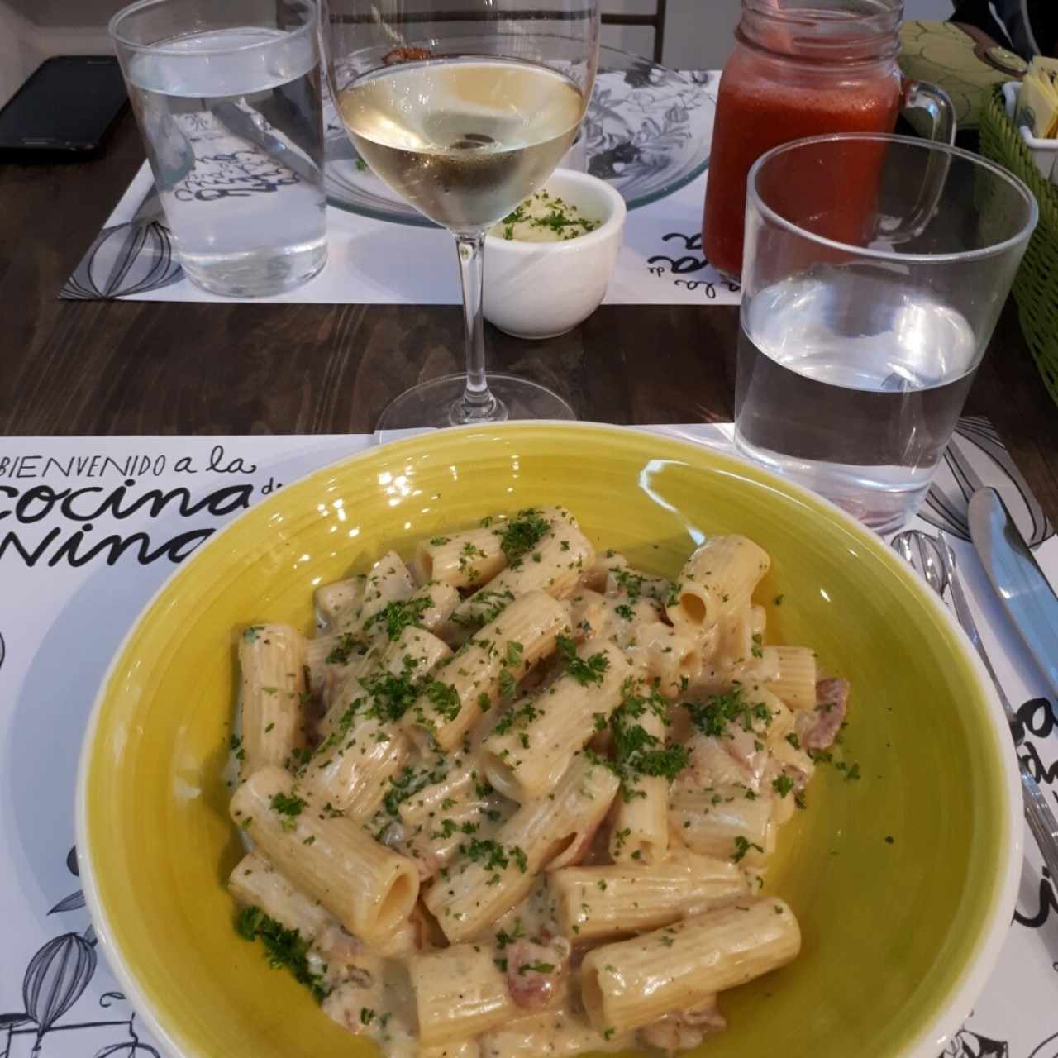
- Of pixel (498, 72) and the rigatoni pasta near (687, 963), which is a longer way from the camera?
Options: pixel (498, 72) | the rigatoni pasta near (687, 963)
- pixel (498, 72)
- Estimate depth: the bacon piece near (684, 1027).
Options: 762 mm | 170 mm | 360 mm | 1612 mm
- 360 mm
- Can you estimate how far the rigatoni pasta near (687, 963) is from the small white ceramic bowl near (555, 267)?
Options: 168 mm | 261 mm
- 261 mm
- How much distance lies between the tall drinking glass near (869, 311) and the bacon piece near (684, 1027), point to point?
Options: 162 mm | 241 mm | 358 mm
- 241 mm
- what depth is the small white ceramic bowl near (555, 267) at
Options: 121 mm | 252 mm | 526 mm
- 526 mm
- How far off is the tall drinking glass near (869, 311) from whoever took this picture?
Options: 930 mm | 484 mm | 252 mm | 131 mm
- 484 mm
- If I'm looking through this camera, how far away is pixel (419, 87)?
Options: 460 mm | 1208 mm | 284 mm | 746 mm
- 460 mm
